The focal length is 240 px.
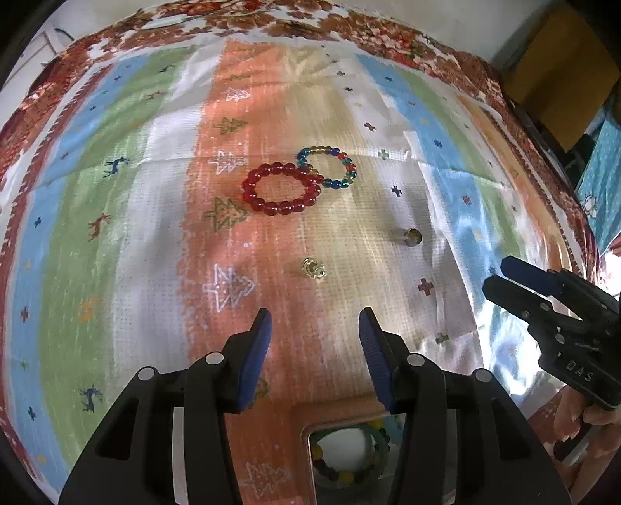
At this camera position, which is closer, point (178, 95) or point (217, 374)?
point (217, 374)

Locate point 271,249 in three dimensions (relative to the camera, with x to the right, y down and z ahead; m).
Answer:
(-0.038, -0.006, 0.207)

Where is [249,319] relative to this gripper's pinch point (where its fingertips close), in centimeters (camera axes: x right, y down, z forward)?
(-5.1, 1.5, 4.9)

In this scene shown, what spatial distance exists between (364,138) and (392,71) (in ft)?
1.225

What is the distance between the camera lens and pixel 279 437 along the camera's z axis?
14.7 centimetres

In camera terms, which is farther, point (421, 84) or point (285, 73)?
point (421, 84)

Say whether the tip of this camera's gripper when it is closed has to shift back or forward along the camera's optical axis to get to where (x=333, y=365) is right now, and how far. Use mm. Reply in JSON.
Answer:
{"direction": "forward", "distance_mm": 51}

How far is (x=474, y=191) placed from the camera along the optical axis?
0.326m

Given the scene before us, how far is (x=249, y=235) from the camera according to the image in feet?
0.679

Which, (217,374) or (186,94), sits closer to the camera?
(217,374)

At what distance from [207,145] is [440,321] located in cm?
32.1

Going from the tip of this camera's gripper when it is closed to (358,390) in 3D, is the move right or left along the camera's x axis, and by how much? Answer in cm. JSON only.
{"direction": "right", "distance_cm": 3.7}

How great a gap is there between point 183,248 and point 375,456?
24.9 centimetres

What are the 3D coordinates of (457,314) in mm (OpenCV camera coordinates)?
(157, 64, 224)

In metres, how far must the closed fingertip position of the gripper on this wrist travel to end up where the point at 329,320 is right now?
0.069

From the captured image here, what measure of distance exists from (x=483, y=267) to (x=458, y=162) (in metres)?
0.199

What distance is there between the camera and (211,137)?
0.239 metres

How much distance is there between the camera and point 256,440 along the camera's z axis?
0.461ft

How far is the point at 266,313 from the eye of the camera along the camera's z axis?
115 mm

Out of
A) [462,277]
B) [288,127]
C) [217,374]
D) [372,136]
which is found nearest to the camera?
[217,374]

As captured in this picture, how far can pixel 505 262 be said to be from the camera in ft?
0.500

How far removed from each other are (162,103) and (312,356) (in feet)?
1.266

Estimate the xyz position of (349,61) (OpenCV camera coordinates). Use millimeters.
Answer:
(80, -442, 404)

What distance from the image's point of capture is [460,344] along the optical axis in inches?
8.20

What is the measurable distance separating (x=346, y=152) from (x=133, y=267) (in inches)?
10.36

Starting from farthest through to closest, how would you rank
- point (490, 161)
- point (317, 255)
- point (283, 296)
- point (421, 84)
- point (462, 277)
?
point (421, 84)
point (490, 161)
point (462, 277)
point (317, 255)
point (283, 296)

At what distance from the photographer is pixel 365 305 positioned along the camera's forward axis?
208mm
